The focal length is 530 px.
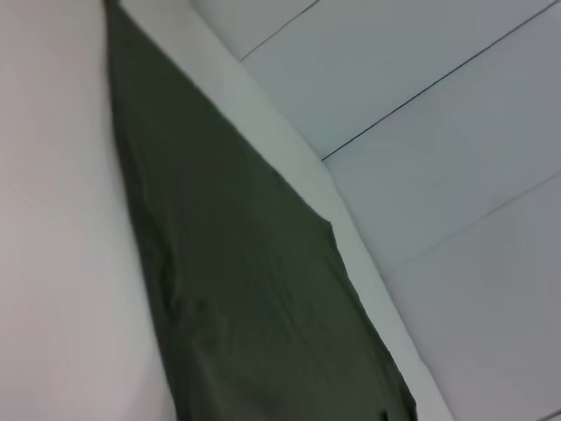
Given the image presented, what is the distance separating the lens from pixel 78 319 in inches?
10.41

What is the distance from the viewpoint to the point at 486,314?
1.02 meters

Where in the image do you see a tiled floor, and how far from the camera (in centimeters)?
[439, 132], 127.8 centimeters

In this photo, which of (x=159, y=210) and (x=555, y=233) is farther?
(x=555, y=233)

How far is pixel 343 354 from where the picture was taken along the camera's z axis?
590 mm

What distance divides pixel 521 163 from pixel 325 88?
459 millimetres

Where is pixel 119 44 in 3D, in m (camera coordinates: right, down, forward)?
(-0.156, -0.171, 0.542)

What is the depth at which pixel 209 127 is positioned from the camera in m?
0.64

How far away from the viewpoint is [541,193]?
3.553ft

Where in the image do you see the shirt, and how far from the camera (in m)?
[237, 264], 0.473 m

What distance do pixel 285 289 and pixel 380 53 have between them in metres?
0.85

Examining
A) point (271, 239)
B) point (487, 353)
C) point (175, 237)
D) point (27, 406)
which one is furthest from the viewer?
point (487, 353)

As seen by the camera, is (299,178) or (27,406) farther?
(299,178)

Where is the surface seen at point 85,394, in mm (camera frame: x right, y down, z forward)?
(-85, 80, 241)

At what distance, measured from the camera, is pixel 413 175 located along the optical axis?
4.142 feet

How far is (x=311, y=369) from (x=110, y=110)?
0.28 m

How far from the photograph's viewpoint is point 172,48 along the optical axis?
2.383ft

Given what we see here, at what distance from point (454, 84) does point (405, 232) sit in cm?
40.3

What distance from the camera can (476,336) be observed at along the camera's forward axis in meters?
1.01
